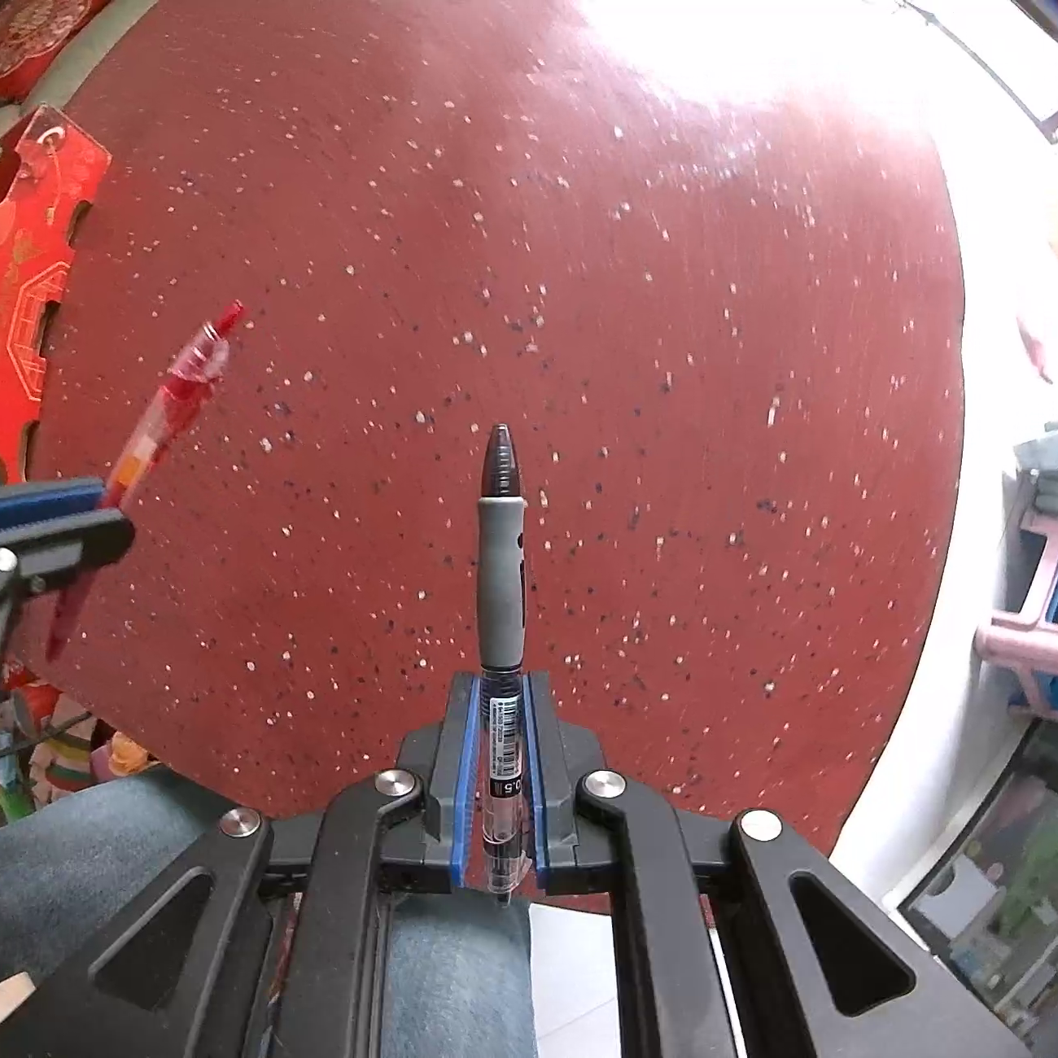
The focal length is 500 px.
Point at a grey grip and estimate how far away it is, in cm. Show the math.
Location: (499, 601)
Edge pixels: (500, 667), (501, 497)
Apparent size = √((501 − 500)² + (667 − 497)²) = 170 px
True size ≈ 3.7 cm
Distance = focal length × true size / apparent size = 500 × 3.7 / 170 = 10.9 cm
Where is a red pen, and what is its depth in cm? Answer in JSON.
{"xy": [196, 369], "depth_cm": 11.9}
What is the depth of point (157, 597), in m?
0.20
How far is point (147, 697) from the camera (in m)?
0.20
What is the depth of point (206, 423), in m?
0.19
